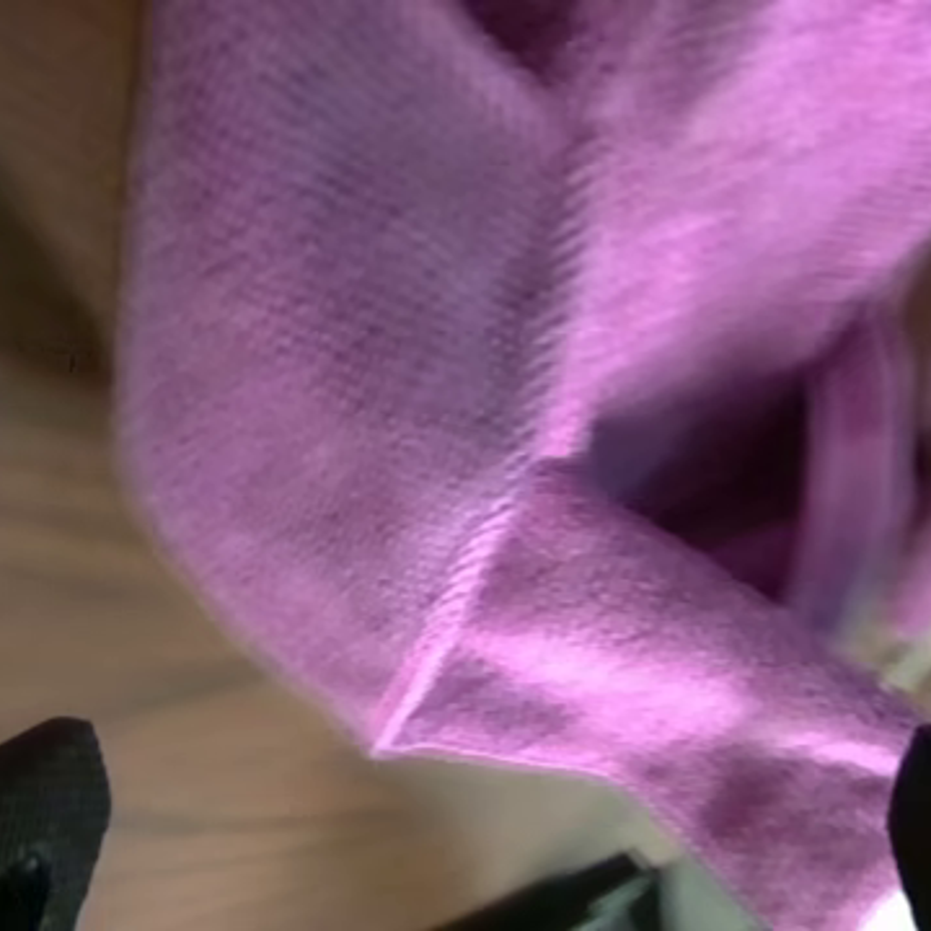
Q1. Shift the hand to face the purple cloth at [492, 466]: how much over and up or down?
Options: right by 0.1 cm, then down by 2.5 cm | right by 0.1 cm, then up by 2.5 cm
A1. right by 0.1 cm, then up by 2.5 cm

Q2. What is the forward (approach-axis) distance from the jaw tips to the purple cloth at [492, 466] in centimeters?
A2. 2.5 cm

